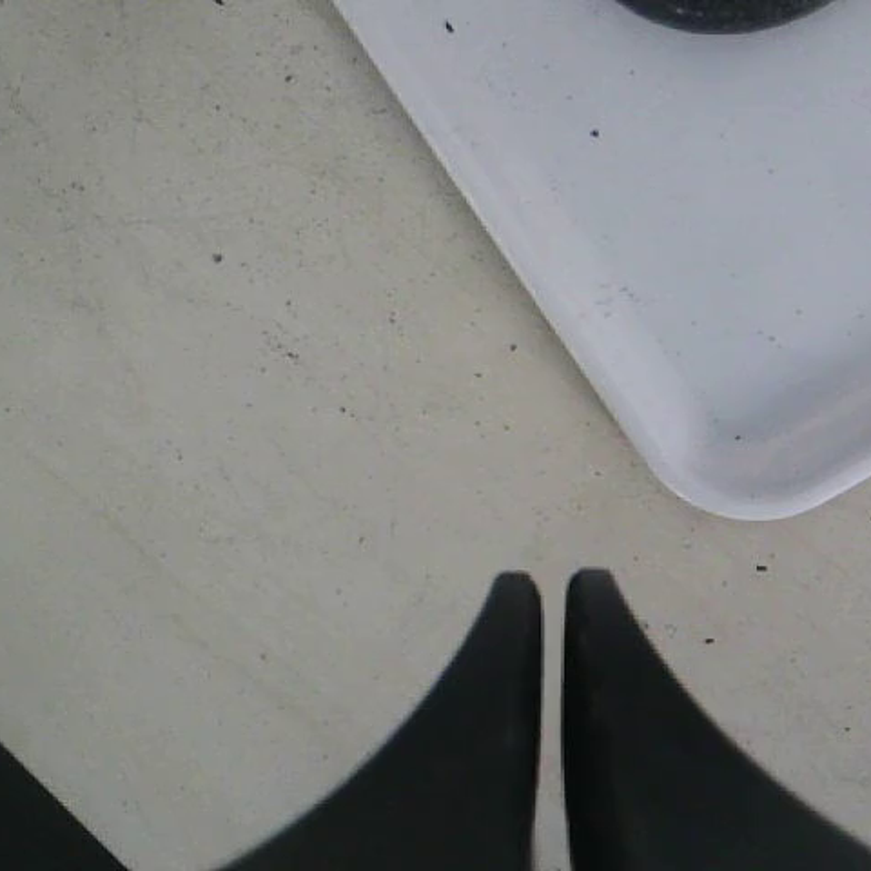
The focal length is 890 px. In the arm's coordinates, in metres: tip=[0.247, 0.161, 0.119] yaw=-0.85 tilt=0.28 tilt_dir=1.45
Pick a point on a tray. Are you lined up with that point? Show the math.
Tray: at (804, 240)
Where the gripper would land: (633, 453)
Offset right in the image: about 0.040 m
Offset up in the image: about 0.056 m
Image right, in the arm's axes = (cos(yaw), sin(yaw)) = (cos(-0.85), sin(-0.85)) = (0.660, -0.751)
Image up, in the arm's axes = (-sin(yaw), cos(yaw)) = (0.751, 0.660)
Move = offset right * image right + offset up * image up = 0.040 * (0.660, -0.751) + 0.056 * (0.751, 0.660) = (0.068, 0.007) m
Target = tip + move = (0.247, 0.161) + (0.068, 0.007) = (0.315, 0.168) m
Distance to move = sqrt(0.068^2 + 0.007^2) = 0.068 m
Lined up (within 0.02 m)? 0.068 >= 0.02, so no
